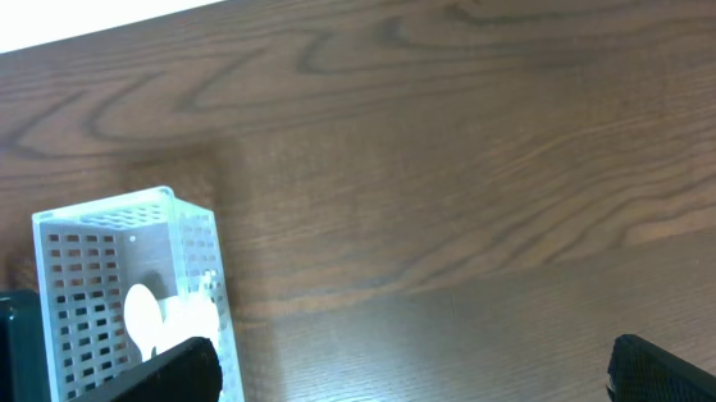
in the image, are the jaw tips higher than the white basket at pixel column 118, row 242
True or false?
False.

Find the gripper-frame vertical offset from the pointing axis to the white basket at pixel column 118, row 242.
Down 5 inches.

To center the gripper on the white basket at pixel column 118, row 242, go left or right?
Left.

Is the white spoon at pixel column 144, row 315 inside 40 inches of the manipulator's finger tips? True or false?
True.

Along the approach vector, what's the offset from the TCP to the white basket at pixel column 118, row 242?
12 inches.

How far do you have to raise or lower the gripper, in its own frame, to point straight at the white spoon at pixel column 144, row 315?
Down 7 inches.

